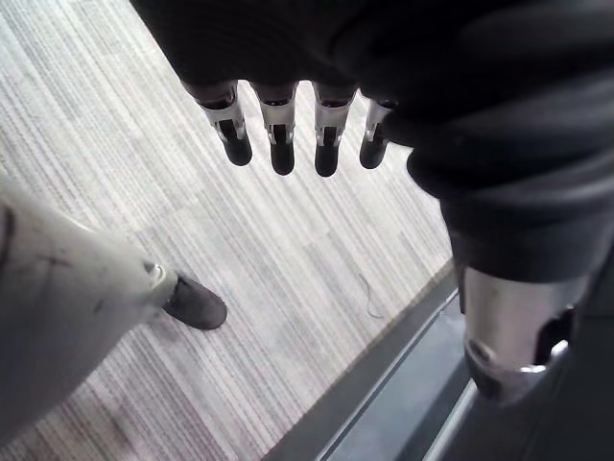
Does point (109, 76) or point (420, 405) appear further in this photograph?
point (109, 76)

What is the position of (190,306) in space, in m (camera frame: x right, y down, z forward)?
(-0.213, 0.115, 0.496)

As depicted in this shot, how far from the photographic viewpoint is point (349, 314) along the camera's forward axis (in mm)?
659

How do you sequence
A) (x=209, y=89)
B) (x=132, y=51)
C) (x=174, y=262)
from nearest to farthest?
(x=209, y=89), (x=174, y=262), (x=132, y=51)

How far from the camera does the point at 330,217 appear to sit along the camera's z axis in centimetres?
70.6

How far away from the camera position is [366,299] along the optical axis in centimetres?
68.9

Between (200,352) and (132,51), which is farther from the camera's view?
(132,51)

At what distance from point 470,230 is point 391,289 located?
0.685 m

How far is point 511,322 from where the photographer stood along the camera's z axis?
0.080 m

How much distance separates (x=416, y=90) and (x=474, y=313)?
0.064m

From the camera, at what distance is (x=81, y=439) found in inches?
16.61

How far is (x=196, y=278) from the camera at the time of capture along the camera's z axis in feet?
1.794

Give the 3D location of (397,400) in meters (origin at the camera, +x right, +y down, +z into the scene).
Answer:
(0.139, 0.274, 0.495)

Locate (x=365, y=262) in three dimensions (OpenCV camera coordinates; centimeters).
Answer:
(12.1, 5.8, 71.5)

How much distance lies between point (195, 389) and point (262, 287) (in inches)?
8.19

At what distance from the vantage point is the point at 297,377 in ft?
1.882

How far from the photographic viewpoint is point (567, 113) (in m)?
0.049

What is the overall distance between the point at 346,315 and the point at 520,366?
585 millimetres

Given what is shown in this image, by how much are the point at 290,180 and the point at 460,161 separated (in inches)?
25.07

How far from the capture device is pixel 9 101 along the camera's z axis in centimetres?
48.3

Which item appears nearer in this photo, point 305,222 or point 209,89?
point 209,89

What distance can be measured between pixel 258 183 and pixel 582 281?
61.8 cm

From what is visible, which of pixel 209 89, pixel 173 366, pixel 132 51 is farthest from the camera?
pixel 132 51
